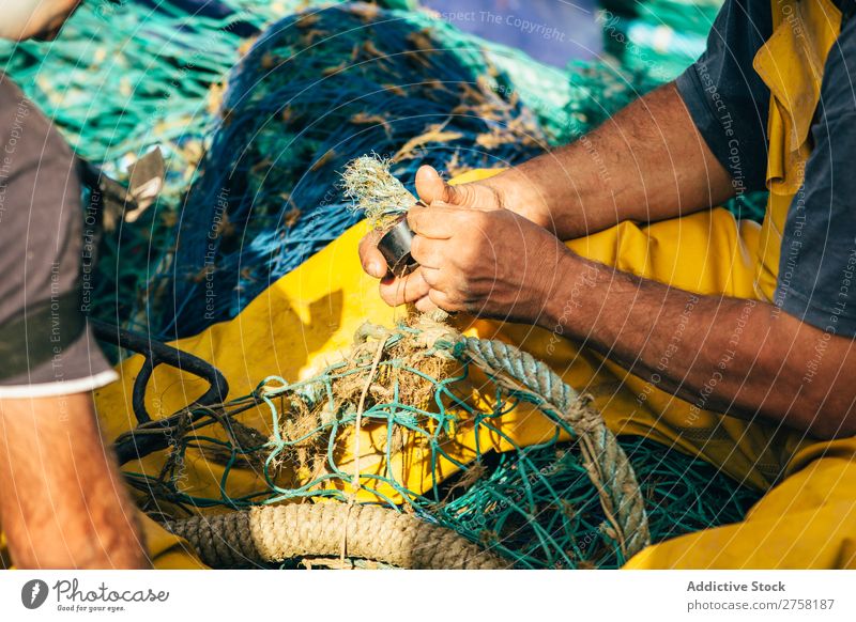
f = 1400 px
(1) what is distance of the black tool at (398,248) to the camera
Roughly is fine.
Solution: ~116 cm
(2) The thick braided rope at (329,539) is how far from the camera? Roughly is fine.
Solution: ~108 cm
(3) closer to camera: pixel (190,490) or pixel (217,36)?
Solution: pixel (190,490)
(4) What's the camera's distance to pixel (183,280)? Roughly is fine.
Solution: ~144 cm
